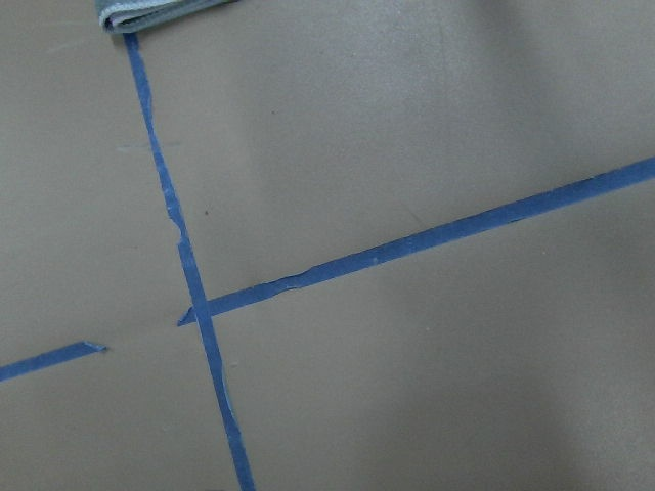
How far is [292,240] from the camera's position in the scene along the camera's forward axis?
28.1 cm

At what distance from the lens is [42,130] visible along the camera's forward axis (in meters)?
0.330

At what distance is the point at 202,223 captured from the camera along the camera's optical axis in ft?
0.973

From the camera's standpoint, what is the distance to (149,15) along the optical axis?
299mm

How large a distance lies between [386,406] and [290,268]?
0.096m

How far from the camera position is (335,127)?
27.7 centimetres

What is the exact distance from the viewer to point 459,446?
10.00 inches

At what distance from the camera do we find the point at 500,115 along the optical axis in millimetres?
253

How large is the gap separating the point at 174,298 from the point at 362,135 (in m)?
0.155

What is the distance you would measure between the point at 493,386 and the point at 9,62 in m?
0.389

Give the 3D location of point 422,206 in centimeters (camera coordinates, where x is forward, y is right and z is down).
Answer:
(26.2, 5.2, -2.1)

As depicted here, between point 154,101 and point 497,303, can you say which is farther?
point 154,101

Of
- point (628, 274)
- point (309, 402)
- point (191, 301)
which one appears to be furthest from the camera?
point (191, 301)

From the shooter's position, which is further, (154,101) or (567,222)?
(154,101)

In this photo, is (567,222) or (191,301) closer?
(567,222)

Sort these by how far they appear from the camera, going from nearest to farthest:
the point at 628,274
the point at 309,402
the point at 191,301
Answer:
the point at 628,274 < the point at 309,402 < the point at 191,301

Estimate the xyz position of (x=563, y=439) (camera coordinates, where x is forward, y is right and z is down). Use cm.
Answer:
(24.1, 12.0, 10.0)

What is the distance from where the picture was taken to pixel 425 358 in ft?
0.853

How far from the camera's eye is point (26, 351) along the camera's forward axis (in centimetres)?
32.9

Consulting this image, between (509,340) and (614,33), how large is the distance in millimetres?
167

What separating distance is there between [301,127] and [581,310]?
0.183 metres

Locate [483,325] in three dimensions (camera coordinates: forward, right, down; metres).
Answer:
(0.253, 0.083, 0.044)

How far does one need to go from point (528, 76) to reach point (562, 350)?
0.474 ft
